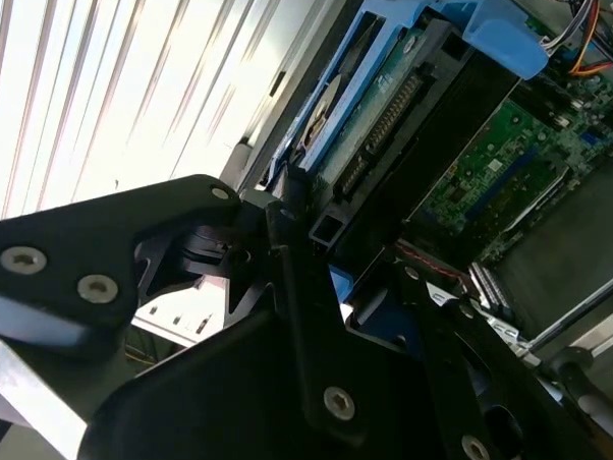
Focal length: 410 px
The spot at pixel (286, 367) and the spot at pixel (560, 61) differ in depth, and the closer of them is the spot at pixel (286, 367).
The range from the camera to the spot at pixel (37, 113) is 47 centimeters.
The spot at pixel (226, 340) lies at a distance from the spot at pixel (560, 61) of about 45 centimeters.
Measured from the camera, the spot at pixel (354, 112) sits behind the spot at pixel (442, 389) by 6 centimeters.
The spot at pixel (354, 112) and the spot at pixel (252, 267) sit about 7 centimeters from each other.
